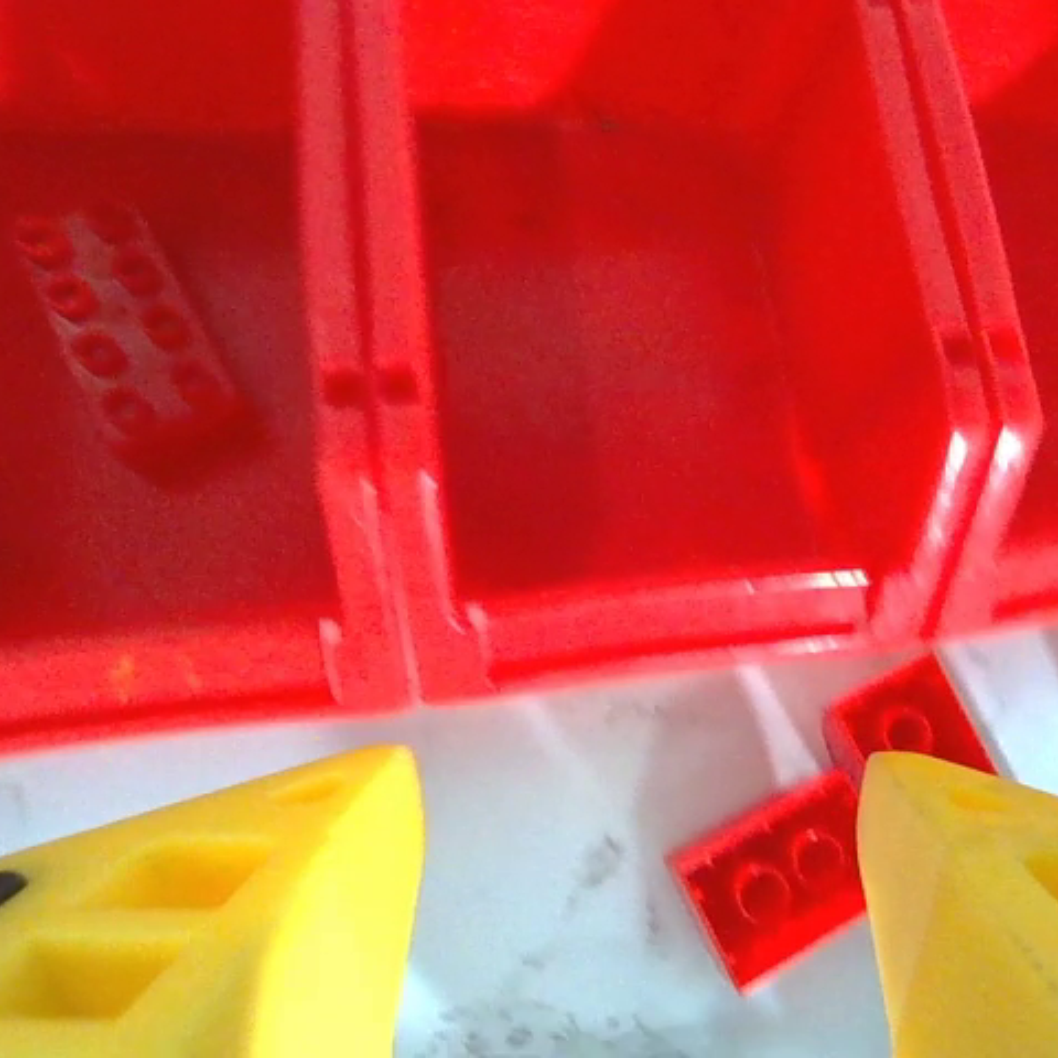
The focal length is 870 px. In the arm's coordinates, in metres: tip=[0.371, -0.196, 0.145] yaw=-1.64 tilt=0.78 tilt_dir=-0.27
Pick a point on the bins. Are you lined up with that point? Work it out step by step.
Bins: pixel (660, 618)
Where the gripper would land if it went straight down: (545, 764)
Offset right in the picture ≈ 0.022 m
Offset up in the picture ≈ 0.034 m
Picture right, in the arm's axes = (cos(yaw), sin(yaw)) = (cos(-1.64), sin(-1.64)) = (-0.069, -0.998)
Picture up, in the arm's axes = (-sin(yaw), cos(yaw)) = (0.998, -0.069)
Move = offset right × picture right + offset up × picture up = 0.022 × (-0.069, -0.998) + 0.034 × (0.998, -0.069) = (0.032, -0.024) m
Goal = tip + move = (0.371, -0.196) + (0.032, -0.024) = (0.403, -0.220) m
Distance to move = √(0.032² + (-0.024)²) = 0.040 m
Lined up (within 0.02 m)? 0.040 ≥ 0.02, so no
